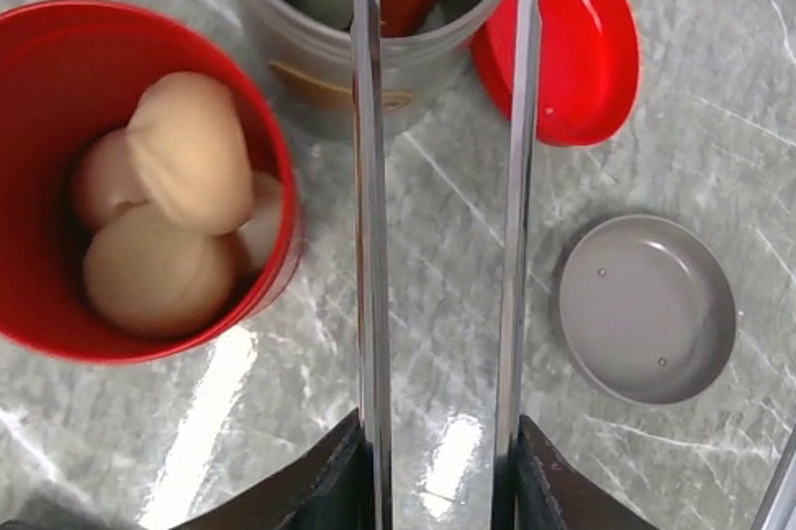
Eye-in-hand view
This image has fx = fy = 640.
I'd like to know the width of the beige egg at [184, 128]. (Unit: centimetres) 3.9
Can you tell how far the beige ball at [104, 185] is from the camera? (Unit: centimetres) 27.3
